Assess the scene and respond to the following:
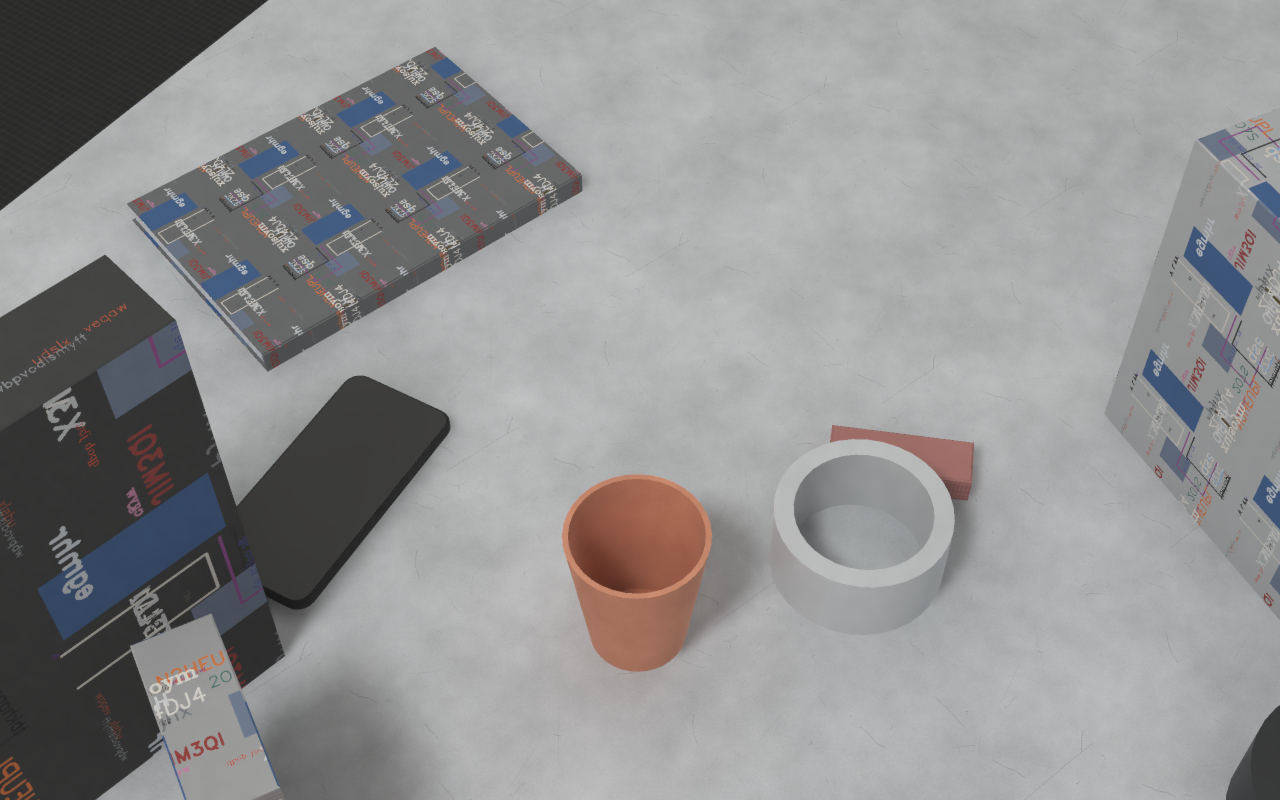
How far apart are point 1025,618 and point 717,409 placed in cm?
22.1

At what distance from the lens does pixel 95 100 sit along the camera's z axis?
7.699ft

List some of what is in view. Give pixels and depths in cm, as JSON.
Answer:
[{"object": "cup", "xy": [637, 556], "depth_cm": 93.5}, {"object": "book", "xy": [352, 204], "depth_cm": 112.6}]

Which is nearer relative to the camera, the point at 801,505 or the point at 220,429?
the point at 801,505

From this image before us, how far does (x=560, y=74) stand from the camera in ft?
4.031

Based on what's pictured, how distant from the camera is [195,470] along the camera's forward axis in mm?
784

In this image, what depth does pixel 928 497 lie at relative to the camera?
0.941m

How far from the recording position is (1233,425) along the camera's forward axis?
36.13 inches

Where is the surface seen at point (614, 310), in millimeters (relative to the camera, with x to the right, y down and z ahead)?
(-16, -56, 1088)

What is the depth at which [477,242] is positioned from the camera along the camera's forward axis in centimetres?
111.5

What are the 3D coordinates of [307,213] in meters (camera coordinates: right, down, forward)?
(-0.216, -0.121, 1.121)

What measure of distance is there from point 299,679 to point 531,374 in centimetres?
24.1

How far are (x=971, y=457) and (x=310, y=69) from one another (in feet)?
1.836

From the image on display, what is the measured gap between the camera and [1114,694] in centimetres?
91.6

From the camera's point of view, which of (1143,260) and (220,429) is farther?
(1143,260)

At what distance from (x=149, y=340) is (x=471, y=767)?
302mm

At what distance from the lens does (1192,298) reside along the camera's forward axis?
35.84 inches

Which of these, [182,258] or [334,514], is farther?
[182,258]
